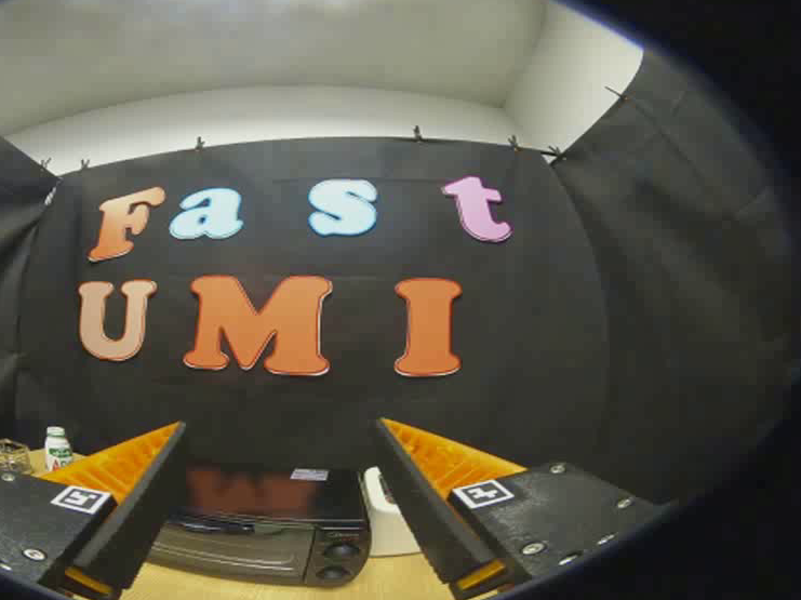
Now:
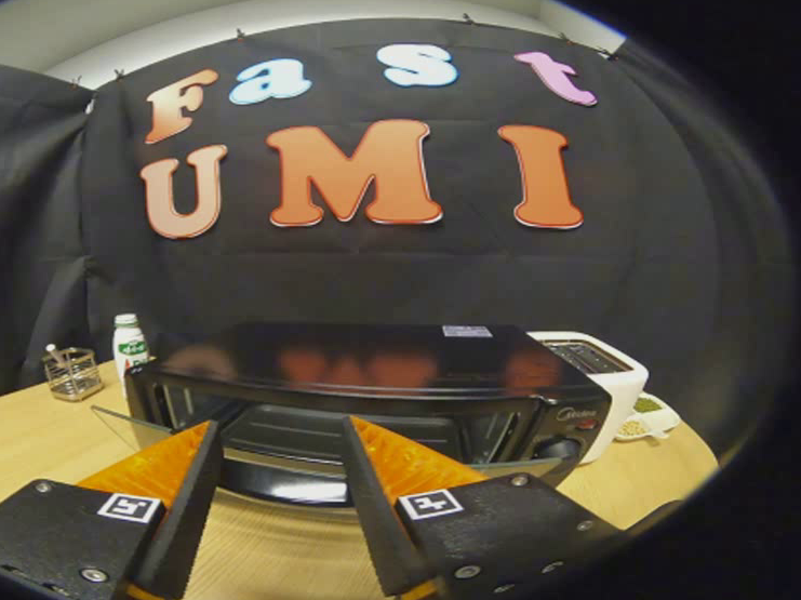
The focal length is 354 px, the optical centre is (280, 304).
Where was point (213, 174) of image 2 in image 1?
[141, 308]
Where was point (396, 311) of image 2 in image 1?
[285, 446]
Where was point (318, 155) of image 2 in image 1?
[232, 306]
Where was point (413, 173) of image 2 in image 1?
[309, 330]
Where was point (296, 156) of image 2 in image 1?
[213, 304]
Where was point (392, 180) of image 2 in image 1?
[291, 335]
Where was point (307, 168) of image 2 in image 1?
[220, 317]
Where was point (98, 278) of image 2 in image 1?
[28, 375]
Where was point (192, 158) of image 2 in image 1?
[126, 288]
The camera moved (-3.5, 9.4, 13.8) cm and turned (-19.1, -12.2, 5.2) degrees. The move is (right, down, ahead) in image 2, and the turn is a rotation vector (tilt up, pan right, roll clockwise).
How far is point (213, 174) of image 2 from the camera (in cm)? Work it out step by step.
Match in image 1: (141, 308)
Lens distortion: too large to triangulate
Depth ≈ 88.6 cm
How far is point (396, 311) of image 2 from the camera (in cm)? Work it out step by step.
Match in image 1: (285, 446)
Lens distortion: too large to triangulate
Depth ≈ 78.4 cm
